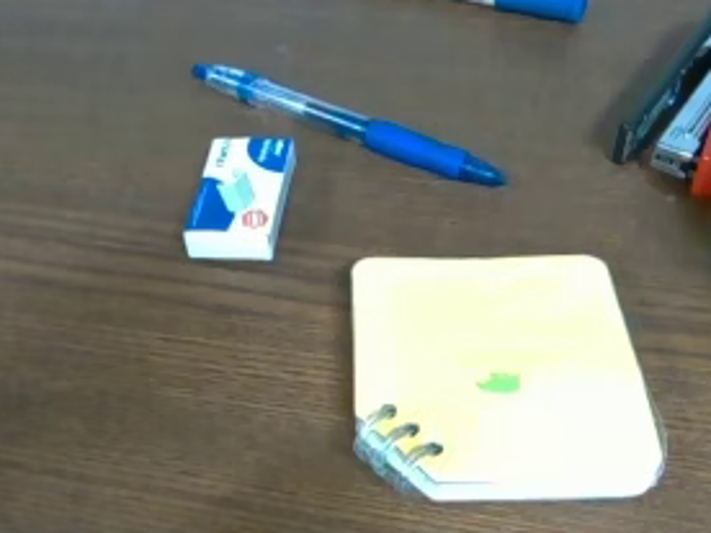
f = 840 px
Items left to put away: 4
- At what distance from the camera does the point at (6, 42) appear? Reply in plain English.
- That's 15.6 inches.
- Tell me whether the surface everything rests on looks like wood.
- Yes, it looks like wood.
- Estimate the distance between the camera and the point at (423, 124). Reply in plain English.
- 13.4 inches, roughly.
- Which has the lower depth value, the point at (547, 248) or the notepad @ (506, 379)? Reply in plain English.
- The closer one is the notepad @ (506, 379).
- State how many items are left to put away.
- 4 items.
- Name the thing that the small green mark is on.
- The pale yellow notepad.
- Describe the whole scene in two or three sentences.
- A dark wooden surface holds a blue pen, a small blue and white box-shaped item, and a pale yellow notepad with metal rings at one corner. Part of a blue object shows at the top edge, and part of what looks like a stapler shows at the right edge.
